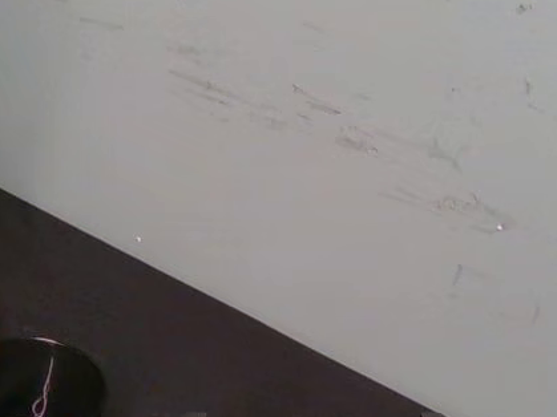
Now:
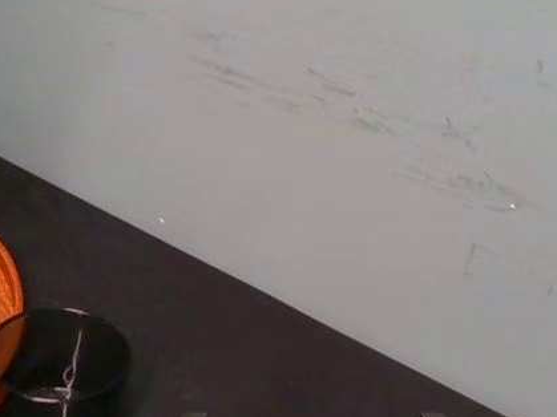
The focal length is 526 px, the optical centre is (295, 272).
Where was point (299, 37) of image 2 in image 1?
[283, 54]
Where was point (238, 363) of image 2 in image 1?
[219, 390]
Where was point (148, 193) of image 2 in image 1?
[124, 211]
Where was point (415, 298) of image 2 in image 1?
[401, 320]
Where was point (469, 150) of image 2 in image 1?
[456, 171]
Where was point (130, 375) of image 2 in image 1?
[105, 405]
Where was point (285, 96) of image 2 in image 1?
[268, 113]
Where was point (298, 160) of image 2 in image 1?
[281, 178]
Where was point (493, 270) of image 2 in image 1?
[480, 292]
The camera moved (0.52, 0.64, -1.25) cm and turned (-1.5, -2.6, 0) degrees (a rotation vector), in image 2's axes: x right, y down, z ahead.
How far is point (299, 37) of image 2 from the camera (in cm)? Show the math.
In image 1: (283, 54)
Lens distortion: small
Corrected for the turn = (283, 54) rotated by (1.5, 2.6, 0) degrees = (307, 38)
Disparity in x = 307 - 299 = 8 px, too small to triangulate
Depth: about 37.8 cm
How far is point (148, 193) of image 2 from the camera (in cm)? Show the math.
In image 1: (124, 211)
Lens distortion: small
Corrected for the turn = (124, 211) rotated by (1.5, 2.6, 0) degrees = (150, 198)
Disparity in y = 198 - 193 = 5 px, too small to triangulate
Depth: about 47.4 cm
